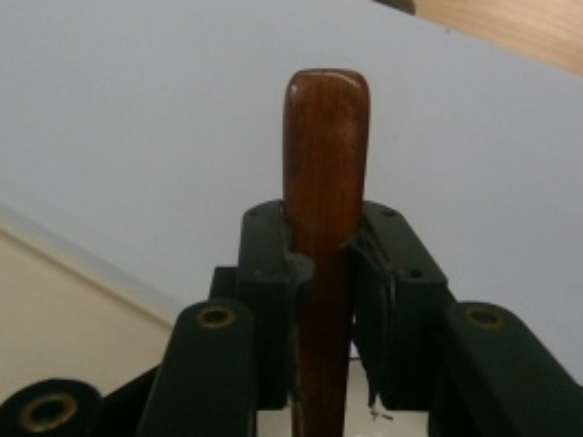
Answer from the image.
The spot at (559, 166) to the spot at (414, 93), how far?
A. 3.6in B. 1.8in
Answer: A.
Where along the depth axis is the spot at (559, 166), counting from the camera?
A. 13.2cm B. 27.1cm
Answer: B.
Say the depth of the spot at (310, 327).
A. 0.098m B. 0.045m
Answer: A.
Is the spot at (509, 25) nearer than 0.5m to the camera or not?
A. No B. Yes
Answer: B.
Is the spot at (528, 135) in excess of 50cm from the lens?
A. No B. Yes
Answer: A.
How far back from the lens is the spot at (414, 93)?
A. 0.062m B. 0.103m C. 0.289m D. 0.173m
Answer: C.
